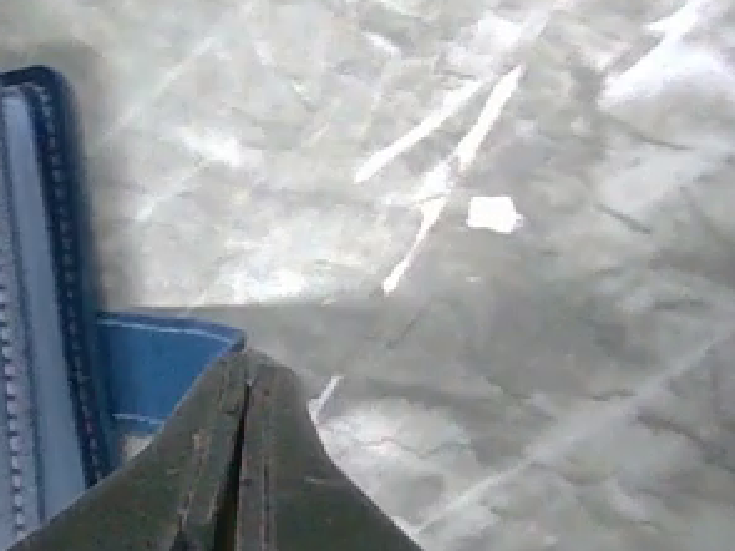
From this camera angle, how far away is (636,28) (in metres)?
0.168

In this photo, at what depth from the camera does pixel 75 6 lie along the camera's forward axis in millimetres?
188

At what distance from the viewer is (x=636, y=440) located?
173mm

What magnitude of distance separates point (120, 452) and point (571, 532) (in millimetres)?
78

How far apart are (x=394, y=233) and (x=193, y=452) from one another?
79 mm

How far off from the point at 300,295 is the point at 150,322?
0.090ft

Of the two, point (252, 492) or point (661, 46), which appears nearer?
point (252, 492)

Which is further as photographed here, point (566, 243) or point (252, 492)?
point (566, 243)

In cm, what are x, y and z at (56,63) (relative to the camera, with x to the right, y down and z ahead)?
(-5.6, -3.8, 18.9)

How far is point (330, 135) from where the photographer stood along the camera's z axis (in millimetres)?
180

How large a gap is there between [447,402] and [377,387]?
12 mm

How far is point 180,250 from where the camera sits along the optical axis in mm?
187

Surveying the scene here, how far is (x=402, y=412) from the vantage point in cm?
18.1

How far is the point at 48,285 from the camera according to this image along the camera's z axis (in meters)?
0.176

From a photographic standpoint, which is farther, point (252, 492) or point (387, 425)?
point (387, 425)

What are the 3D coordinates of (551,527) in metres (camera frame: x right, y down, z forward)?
(0.029, 0.040, 0.177)

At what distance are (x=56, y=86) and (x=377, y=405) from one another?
0.079 metres

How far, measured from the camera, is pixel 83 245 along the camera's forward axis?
0.617ft

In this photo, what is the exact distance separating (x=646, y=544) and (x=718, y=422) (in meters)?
0.022

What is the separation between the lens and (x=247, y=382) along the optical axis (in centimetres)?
13.4

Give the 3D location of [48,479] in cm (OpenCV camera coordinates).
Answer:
(-5.4, 3.4, 17.8)
